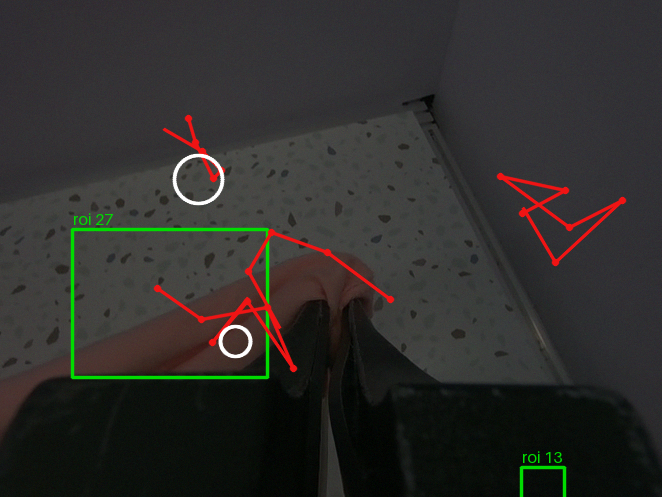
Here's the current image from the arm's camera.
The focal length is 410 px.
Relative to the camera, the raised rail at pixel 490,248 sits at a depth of 624 mm.
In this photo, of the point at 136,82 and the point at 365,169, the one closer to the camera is the point at 136,82.
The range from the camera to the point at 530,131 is 527 mm.
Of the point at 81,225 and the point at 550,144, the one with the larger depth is the point at 81,225.
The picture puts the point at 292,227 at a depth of 624 mm.
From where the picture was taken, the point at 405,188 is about 655 mm away.
